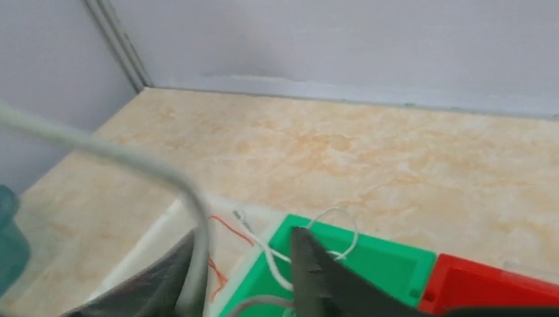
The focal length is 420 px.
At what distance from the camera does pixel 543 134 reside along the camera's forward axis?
0.446 m

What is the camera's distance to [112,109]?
82.8 cm

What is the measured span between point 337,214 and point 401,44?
238 millimetres

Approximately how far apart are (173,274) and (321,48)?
21.47 inches

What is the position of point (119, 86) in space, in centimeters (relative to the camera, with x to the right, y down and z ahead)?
(-31.8, -14.2, 83.4)

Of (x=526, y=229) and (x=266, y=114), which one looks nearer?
(x=526, y=229)

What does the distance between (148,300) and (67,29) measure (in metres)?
0.787

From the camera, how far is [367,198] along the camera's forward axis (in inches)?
17.60

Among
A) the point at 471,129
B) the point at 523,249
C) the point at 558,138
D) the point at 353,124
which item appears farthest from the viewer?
the point at 353,124

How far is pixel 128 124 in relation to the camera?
28.91 inches

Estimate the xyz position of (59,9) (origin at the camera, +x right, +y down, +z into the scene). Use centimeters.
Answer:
(-38.1, -25.7, 72.2)

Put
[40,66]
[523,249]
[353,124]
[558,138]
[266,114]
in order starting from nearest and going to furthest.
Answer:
[523,249]
[558,138]
[353,124]
[266,114]
[40,66]

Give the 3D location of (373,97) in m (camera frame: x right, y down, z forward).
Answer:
(0.128, -0.083, 0.587)

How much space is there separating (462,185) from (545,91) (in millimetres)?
160

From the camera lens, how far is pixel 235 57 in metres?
0.704

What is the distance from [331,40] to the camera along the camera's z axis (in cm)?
58.7

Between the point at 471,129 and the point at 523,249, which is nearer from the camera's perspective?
the point at 523,249

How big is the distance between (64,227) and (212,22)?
14.95 inches

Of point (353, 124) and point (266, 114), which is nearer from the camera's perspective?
point (353, 124)

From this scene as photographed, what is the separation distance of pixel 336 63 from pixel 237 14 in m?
0.168

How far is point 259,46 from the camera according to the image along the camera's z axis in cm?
66.3

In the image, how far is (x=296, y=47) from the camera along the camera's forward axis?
0.625 m

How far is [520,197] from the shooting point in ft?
1.298
